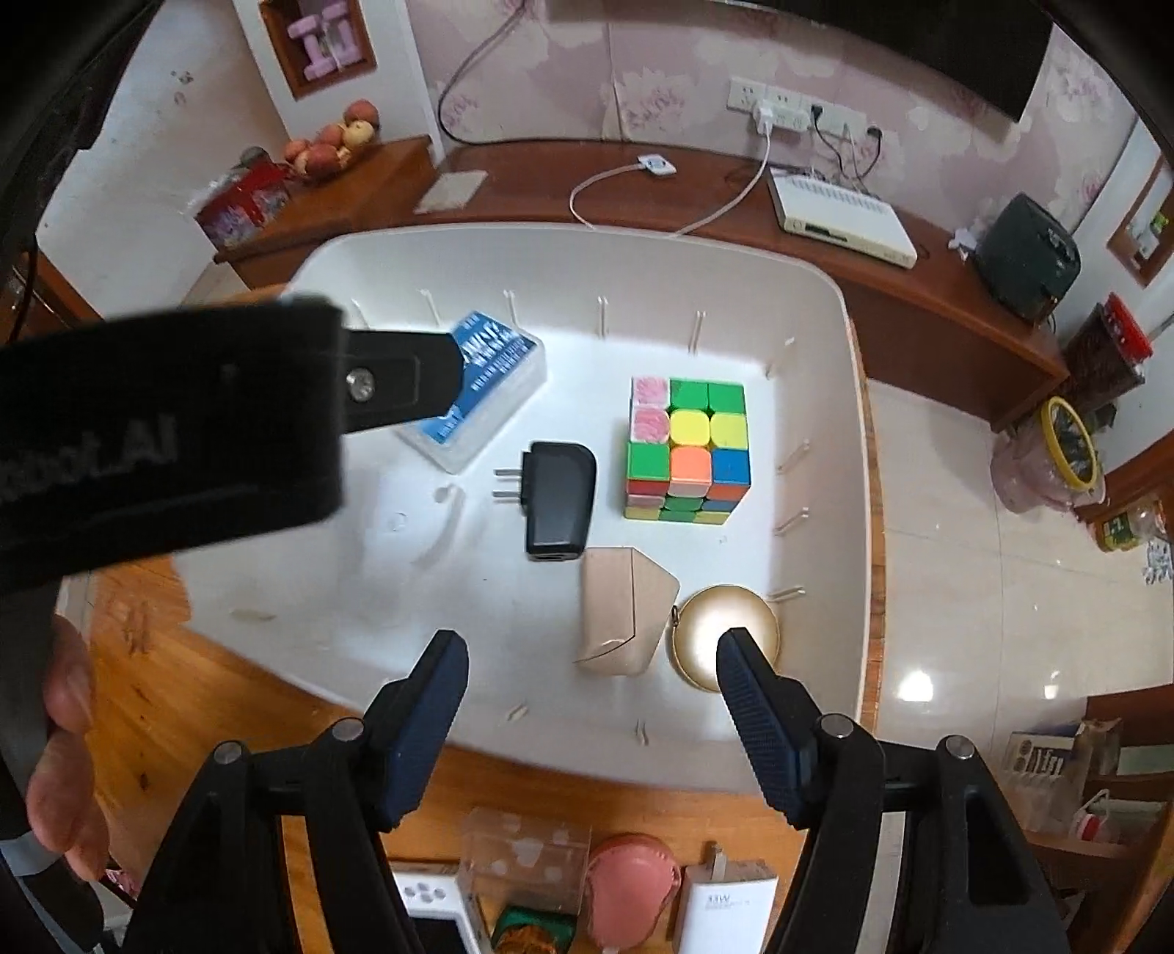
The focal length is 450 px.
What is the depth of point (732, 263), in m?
0.197
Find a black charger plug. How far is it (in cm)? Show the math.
Location: (558, 500)
Endpoints: (538, 560), (548, 442)
Size in the image = sqrt((548 - 538)^2 + (560 - 442)^2) = 118 px
Physical size ≈ 5.9 cm
Distance = focal length * physical size / size in the image = 450 * 5.9 / 118 = 22.5 cm
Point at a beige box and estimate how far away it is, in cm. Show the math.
Location: (624, 610)
Endpoints: (625, 676), (630, 547)
Size in the image = sqrt((630 - 625)^2 + (676 - 547)^2) = 129 px
Physical size ≈ 5.8 cm
Distance = focal length * physical size / size in the image = 450 * 5.8 / 129 = 20.2 cm
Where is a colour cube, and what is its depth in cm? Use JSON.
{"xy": [690, 448], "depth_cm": 18.7}
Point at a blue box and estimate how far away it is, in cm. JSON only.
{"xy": [500, 368], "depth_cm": 22.7}
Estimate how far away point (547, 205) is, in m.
0.740
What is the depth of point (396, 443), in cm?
25.2
